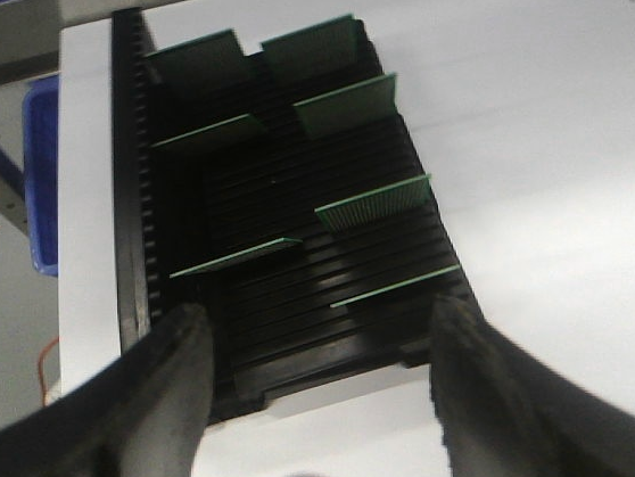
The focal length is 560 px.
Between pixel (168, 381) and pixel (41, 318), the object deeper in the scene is pixel (41, 318).
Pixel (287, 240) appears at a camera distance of thirty-one centimetres.
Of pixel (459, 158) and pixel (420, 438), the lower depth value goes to pixel (420, 438).
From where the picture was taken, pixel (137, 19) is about thirty-six centimetres away.
